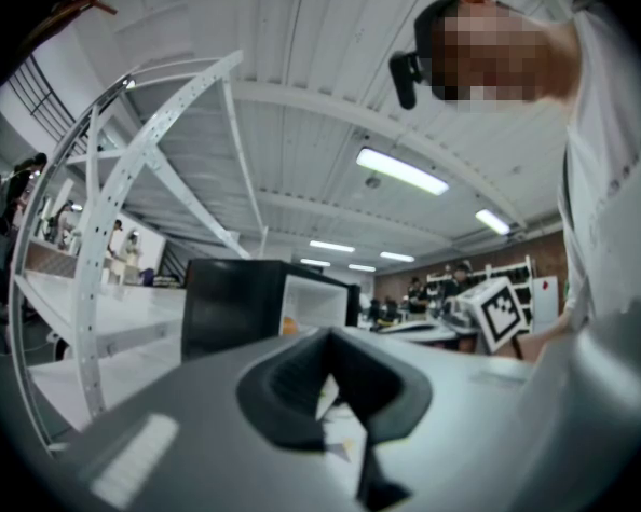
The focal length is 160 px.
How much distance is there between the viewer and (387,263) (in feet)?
16.338

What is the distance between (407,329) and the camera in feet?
0.721

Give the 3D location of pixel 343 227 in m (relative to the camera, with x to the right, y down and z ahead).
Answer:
(0.581, -0.704, 3.990)

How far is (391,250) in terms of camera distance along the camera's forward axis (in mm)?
4491

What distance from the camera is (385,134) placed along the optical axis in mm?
1252

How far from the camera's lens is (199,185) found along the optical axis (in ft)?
3.396

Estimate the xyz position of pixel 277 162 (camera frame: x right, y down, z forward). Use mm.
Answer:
(-623, -1340, 2084)

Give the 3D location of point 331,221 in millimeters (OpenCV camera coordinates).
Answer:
(262, -806, 3710)

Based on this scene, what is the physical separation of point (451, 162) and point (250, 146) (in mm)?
2513

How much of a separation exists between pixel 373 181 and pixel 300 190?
4.669 feet

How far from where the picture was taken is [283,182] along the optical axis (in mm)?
2545

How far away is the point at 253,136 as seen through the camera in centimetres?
163.6

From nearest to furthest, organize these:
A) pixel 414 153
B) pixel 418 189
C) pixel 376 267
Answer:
pixel 414 153 < pixel 418 189 < pixel 376 267

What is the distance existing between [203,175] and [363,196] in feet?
7.893

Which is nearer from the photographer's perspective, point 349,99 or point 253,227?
point 349,99

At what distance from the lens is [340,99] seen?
1.118 metres

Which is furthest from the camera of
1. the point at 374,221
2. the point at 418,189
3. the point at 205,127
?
the point at 374,221

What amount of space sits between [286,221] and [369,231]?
2121 millimetres

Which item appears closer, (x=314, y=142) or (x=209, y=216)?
(x=209, y=216)

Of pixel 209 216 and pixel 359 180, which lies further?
pixel 359 180

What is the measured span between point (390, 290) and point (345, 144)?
4.638 meters

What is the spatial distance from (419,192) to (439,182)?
31.71 inches

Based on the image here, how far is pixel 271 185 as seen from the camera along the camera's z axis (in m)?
2.652
